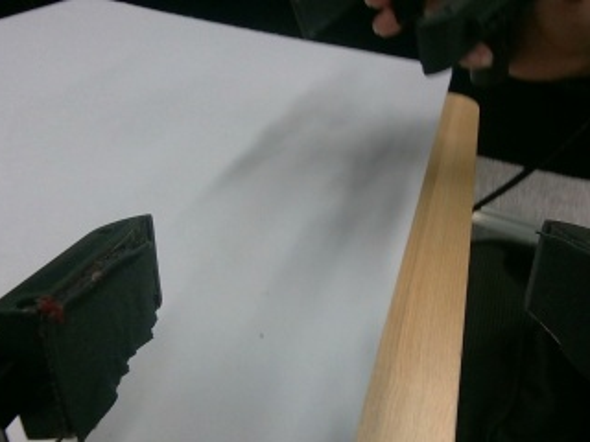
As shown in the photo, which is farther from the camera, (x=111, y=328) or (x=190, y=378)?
(x=190, y=378)

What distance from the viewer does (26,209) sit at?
0.235m

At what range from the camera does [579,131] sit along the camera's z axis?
107.2cm

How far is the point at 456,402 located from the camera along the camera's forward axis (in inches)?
7.23

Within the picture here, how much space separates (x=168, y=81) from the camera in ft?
1.234

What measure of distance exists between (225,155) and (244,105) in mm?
79

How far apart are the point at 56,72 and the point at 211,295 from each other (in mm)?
307

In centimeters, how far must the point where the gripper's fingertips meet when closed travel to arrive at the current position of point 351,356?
8.5

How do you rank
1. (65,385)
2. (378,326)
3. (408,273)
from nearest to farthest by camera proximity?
(65,385), (378,326), (408,273)

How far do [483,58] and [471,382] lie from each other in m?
0.187

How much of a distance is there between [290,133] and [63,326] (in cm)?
27.3

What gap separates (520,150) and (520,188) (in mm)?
246

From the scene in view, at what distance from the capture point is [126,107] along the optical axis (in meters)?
0.333

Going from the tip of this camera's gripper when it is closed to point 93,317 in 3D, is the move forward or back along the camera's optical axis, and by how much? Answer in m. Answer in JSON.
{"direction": "back", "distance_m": 0.045}

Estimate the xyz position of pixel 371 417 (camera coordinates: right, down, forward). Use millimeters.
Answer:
(34, 86, 174)

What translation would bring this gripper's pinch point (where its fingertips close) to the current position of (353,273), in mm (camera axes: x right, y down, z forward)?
(19, 21, 102)

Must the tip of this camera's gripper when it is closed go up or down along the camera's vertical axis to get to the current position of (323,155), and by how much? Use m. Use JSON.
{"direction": "up", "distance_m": 0.057}

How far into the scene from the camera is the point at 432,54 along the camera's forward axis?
150 mm

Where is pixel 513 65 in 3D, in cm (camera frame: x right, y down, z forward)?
(14.4, -10.3, 25.9)

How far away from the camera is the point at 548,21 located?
224 millimetres

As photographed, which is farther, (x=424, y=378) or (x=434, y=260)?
(x=434, y=260)

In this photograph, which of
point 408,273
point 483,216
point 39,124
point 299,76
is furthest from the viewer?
point 483,216

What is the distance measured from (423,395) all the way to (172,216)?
16.5 cm

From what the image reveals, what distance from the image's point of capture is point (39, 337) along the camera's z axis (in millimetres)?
58

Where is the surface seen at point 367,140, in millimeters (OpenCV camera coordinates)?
(59, -64, 320)

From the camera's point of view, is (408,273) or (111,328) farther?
(408,273)

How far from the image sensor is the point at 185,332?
7.16 inches
